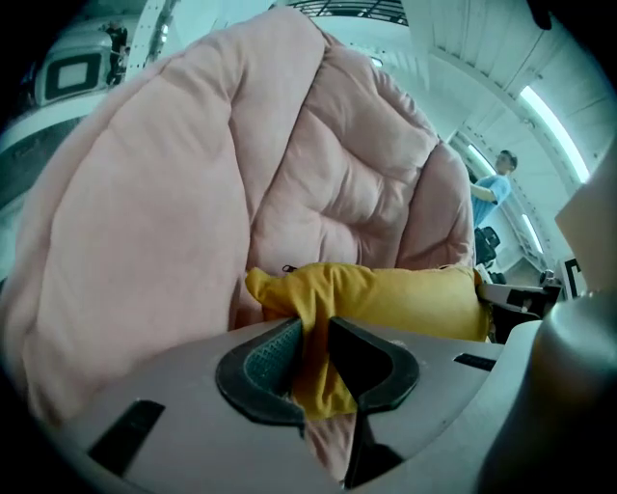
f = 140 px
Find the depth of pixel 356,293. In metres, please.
It's 0.105 metres away.
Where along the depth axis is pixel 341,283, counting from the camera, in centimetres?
Around 10.7 centimetres.
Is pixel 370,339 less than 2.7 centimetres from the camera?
no
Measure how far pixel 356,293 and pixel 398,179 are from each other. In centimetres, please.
Roughly 33.1 centimetres in a straight line.
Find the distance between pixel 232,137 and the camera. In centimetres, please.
Pixel 232,137 sits about 12.1 centimetres away.
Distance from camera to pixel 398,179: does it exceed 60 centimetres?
no
